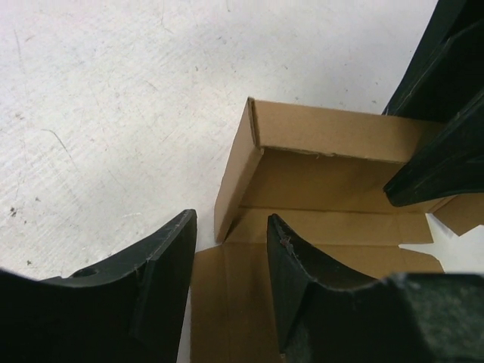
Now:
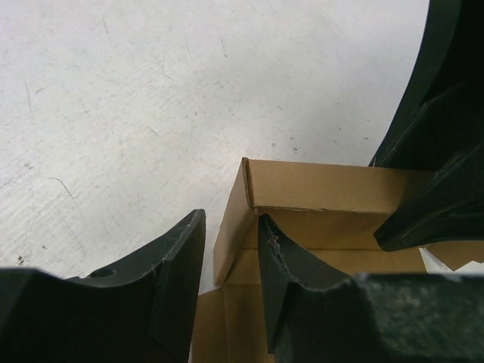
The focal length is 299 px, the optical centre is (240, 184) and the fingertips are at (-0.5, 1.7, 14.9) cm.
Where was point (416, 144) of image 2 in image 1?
[434, 89]
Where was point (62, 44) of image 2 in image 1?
out of view
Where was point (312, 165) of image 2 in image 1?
[323, 110]
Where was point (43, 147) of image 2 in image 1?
[35, 98]
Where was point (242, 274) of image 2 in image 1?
[243, 232]
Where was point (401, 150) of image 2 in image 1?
[417, 95]
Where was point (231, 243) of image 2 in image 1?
[231, 201]
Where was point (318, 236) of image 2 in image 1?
[324, 191]
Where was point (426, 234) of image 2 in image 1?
[441, 185]
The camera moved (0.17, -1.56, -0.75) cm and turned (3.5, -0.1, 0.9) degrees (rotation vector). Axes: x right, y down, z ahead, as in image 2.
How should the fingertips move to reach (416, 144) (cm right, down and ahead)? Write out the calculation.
In image 1: (434, 89)
Lens distortion: small
With the camera's turn undone = (434, 89) rotated by (-3.5, 0.1, -0.9) degrees = (430, 106)
Parallax in y = 106 - 144 = -38 px
Pixels from centre = 106 - 184 = -78 px
Depth = (focal length × move down - pixels from centre × move ahead) / parallax = (299 × (-1.56) - (-78) × (-0.75)) / (-38) = (-466.44 - 58.5) / (-38) = -524.94 / (-38) = 13.8 cm
Right of the camera = (x - centre x) × depth / focal length = (416 - 240) × 13.8 / 299 = 8.1 cm
Down from the camera = (y - centre y) × depth / focal length = (144 - 184) × 13.8 / 299 = -1.8 cm
Offset = (right, down, depth) - fingertips = (8.1, -1.8, 13.8) - (-0.5, 1.7, 14.9) = (8.6, -3.5, -1.1) cm
Would the fingertips close on that exact spot? no
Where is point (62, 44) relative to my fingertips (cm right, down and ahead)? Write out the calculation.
In image 1: out of view, so can't triangulate
Estimated depth ≈ 22.5 cm
Right of the camera ≈ -13.6 cm
Down from the camera ≈ -10.7 cm
Offset = (right, down, depth) - fingertips = (-13.6, -10.7, 22.5) - (-0.5, 1.7, 14.9) = (-13.1, -12.4, 7.6) cm
Would the fingertips close on that exact spot? no
